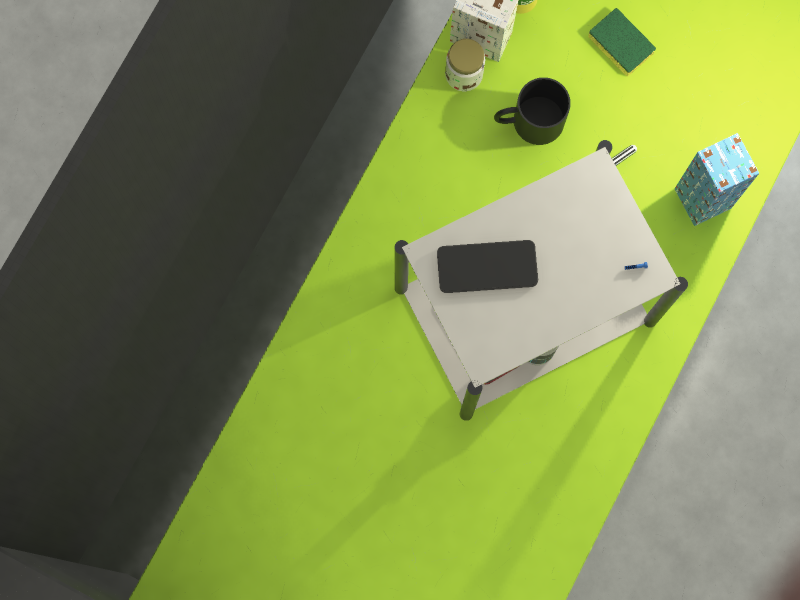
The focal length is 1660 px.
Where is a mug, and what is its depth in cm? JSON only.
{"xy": [539, 111], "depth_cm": 279.8}
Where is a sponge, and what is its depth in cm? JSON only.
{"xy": [621, 42], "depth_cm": 280.0}
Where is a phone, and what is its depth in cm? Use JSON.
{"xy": [487, 266], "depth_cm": 243.7}
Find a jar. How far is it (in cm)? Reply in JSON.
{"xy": [465, 65], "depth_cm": 271.7}
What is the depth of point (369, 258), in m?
2.752
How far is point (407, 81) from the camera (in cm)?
367.1
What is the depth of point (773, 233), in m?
3.607
